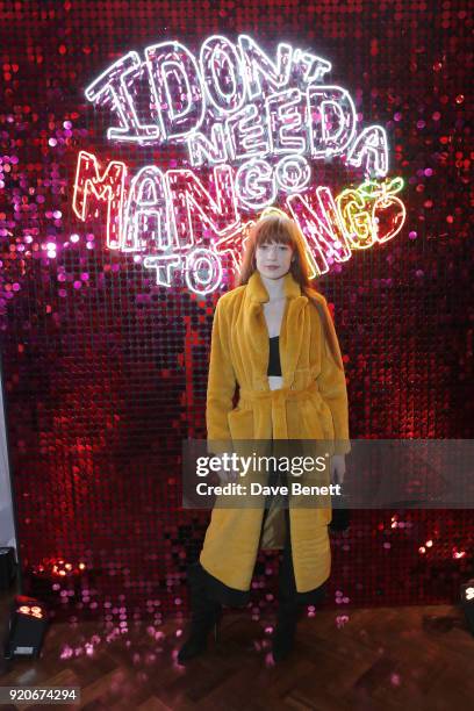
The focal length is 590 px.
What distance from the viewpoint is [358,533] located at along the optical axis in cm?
304

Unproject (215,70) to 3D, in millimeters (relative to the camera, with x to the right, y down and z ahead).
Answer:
(-98, -1300, 2666)

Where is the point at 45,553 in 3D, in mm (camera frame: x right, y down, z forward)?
(-984, 1020, 3012)

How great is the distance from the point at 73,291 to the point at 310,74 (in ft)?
4.90

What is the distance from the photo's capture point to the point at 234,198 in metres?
2.75

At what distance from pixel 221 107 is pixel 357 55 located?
2.22 ft

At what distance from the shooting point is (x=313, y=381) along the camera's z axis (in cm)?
259

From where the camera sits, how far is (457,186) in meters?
2.80

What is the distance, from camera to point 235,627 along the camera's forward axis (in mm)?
2965

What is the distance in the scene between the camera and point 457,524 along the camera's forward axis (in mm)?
3066

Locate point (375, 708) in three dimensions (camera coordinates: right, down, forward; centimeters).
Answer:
(57, 144, 239)

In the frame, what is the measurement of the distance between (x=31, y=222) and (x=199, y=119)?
3.01ft

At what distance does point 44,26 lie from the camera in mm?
2639

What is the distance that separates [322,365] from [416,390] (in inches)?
24.6

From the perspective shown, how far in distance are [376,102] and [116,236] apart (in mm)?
1368

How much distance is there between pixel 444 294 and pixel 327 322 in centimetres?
69

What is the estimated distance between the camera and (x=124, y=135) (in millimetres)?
2699

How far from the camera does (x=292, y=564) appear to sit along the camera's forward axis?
266 centimetres
